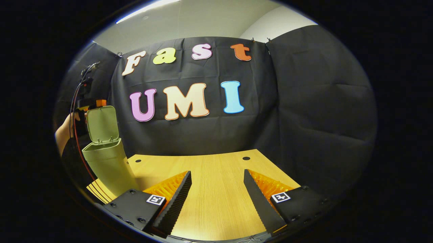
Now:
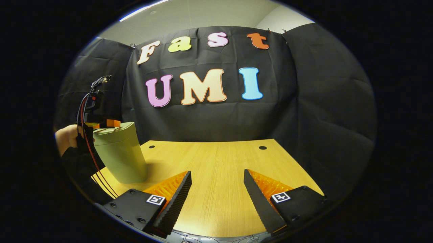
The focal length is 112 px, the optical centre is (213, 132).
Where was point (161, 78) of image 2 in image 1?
[145, 92]
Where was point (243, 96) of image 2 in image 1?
[225, 109]
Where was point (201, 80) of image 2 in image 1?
[184, 95]
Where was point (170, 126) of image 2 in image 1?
[155, 140]
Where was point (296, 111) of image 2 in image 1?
[277, 121]
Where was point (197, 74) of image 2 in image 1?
[180, 88]
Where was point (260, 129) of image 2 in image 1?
[243, 141]
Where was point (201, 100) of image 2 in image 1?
[184, 115]
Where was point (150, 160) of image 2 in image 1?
[138, 173]
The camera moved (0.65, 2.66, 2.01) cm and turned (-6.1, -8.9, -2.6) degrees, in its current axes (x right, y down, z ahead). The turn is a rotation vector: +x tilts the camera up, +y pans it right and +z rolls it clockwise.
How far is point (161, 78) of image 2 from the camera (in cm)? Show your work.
Match in image 1: (145, 92)
Lens distortion: too large to triangulate
Depth by eye ≈ 79.2 cm
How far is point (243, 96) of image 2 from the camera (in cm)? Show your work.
Match in image 1: (225, 109)
Lens distortion: too large to triangulate
Depth by eye ≈ 73.4 cm
